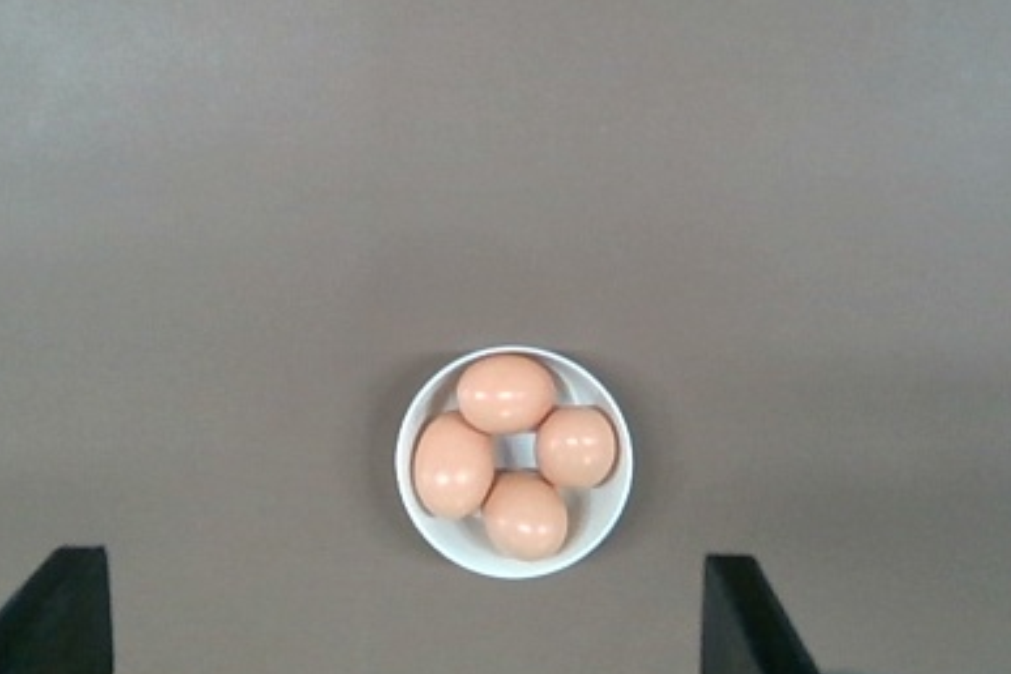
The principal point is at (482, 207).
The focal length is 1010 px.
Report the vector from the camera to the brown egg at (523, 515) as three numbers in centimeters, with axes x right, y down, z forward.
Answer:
(2.1, 15.2, 50.0)
